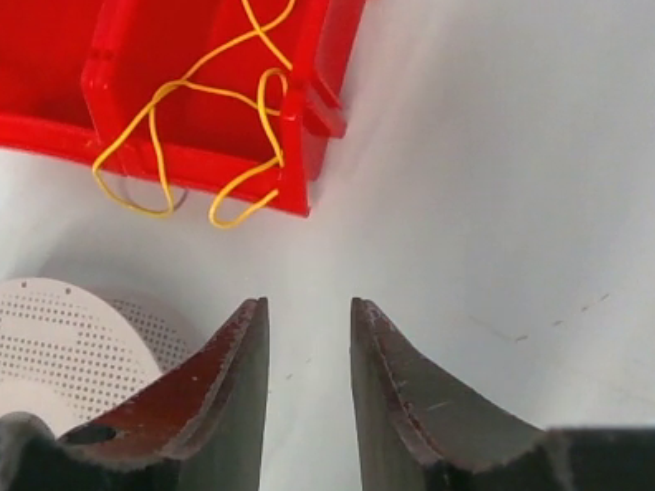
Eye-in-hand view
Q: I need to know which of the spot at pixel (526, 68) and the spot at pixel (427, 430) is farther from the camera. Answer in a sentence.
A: Of the spot at pixel (526, 68) and the spot at pixel (427, 430), the more distant from the viewpoint is the spot at pixel (526, 68).
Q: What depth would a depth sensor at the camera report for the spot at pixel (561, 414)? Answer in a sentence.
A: The z-distance from the camera to the spot at pixel (561, 414) is 32.5 cm.
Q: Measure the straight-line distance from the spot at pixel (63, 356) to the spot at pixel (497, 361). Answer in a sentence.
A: A straight line from the spot at pixel (63, 356) to the spot at pixel (497, 361) would be 22.8 cm long.
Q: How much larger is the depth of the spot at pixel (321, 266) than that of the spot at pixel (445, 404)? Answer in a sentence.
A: The front-to-back separation from the spot at pixel (445, 404) back to the spot at pixel (321, 266) is 28.7 cm.
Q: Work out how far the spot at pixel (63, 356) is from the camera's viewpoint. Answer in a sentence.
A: The range from the camera to the spot at pixel (63, 356) is 33.9 cm.
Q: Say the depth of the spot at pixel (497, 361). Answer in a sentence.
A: Seen from the camera, the spot at pixel (497, 361) lies at a depth of 33.8 cm.
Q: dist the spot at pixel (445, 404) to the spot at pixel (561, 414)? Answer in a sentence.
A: As the crow flies, the spot at pixel (445, 404) to the spot at pixel (561, 414) is 26.7 cm.
